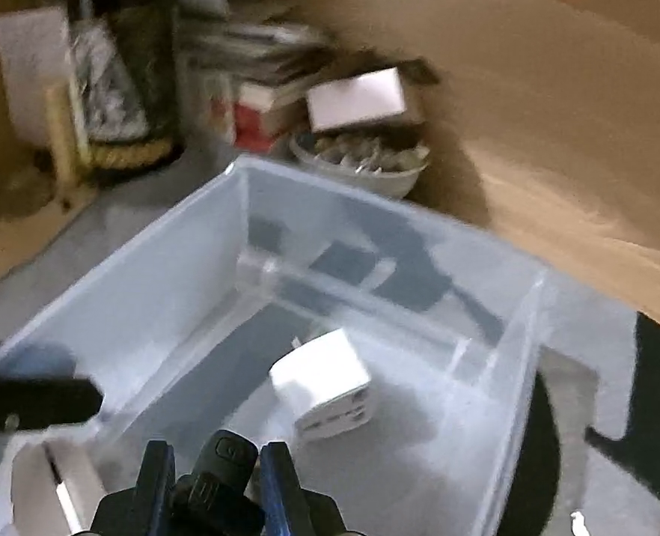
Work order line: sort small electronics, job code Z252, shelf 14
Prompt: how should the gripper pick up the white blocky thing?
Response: Come straight down from above and close on two opposite sides, keeping clear of the walls around it.

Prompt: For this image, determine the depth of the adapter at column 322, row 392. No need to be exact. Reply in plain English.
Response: Relative to the camera, the adapter at column 322, row 392 sits at a depth of 172 mm.

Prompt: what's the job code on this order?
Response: Z252

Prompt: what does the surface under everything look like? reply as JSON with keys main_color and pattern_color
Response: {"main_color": "grey", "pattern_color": "black"}

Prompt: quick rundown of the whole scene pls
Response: A clear, bluish plastic bin sits open in front of the gripper with a white block-shaped item inside. The gripper has a small black object between its fingers. Behind the bin are a bowl of small items, a stack of papers or boxes, and a plain brown panel.

